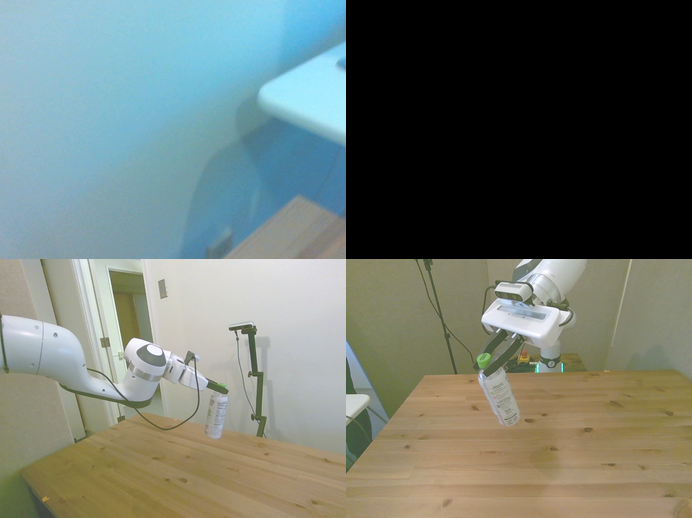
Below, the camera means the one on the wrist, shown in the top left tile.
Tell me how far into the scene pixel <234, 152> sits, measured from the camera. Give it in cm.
about 110.5 centimetres
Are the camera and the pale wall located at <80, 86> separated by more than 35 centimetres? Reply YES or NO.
YES
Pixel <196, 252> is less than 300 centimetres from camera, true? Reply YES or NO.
YES
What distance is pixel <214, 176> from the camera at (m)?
about 1.080 metres
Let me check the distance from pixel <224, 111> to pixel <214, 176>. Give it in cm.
about 14.8 centimetres
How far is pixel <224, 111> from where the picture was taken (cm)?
about 102.2 centimetres
